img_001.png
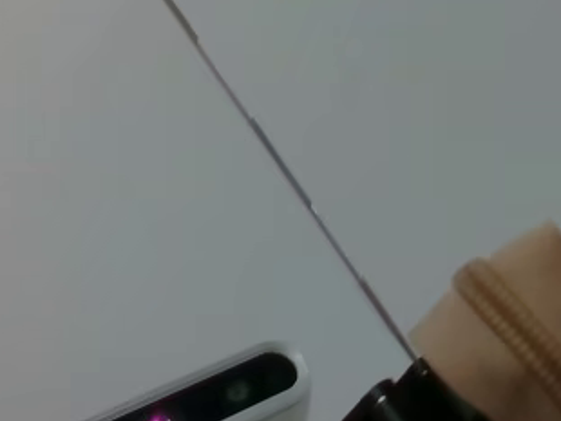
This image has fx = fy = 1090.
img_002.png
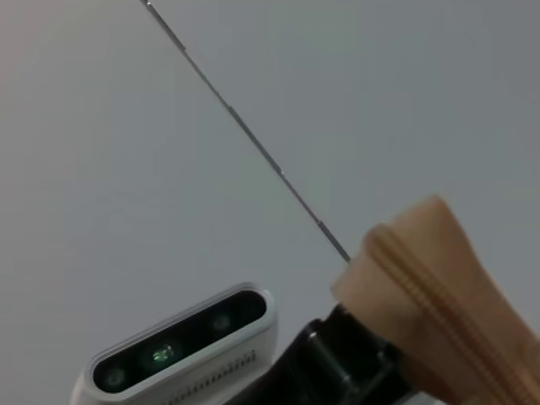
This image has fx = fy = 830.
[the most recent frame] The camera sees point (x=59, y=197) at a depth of 72 cm.
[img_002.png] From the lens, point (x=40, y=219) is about 73 cm away.
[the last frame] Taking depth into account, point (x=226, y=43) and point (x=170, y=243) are 18 cm apart.
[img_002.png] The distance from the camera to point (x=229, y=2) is 70 cm.
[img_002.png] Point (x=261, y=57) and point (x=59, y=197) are 21 cm apart.
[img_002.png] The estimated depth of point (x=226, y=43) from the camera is 71 cm.
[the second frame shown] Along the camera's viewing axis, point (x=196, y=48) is 71 cm out.
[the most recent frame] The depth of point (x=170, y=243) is 74 cm.
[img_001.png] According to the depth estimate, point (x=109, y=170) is 73 cm from the camera.
